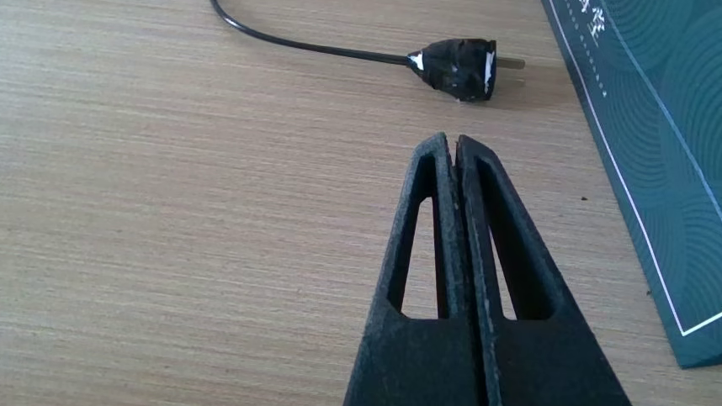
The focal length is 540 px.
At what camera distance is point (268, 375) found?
8.74 inches

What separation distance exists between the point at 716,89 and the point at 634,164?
6.3 centimetres

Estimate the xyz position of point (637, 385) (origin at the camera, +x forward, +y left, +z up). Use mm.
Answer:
(215, -113, -75)

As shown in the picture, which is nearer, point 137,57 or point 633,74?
point 633,74

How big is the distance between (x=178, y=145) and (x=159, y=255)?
5.6 centimetres

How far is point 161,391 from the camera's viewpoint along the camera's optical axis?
0.726 ft

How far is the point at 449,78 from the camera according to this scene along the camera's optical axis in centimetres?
26.4

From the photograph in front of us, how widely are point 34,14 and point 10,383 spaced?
0.202m

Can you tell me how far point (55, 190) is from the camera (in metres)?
0.263

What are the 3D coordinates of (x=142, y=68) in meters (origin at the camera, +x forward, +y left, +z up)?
(0.294, 0.115, 0.072)

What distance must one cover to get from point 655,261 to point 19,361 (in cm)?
26.5

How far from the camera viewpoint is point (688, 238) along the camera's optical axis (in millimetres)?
200

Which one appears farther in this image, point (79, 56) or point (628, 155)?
point (79, 56)

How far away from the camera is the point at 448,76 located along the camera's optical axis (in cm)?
26.4

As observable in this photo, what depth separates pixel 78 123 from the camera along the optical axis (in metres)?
0.279

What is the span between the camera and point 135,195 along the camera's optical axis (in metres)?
0.260

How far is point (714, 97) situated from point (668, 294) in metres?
0.087

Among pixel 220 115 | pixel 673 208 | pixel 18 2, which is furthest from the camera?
pixel 18 2

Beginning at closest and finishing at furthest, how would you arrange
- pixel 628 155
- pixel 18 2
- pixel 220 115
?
pixel 628 155
pixel 220 115
pixel 18 2

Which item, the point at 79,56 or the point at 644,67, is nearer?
the point at 644,67

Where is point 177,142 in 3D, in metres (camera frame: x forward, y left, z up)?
(0.272, 0.089, 0.030)

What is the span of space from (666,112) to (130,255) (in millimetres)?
233

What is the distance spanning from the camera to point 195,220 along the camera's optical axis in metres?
0.253
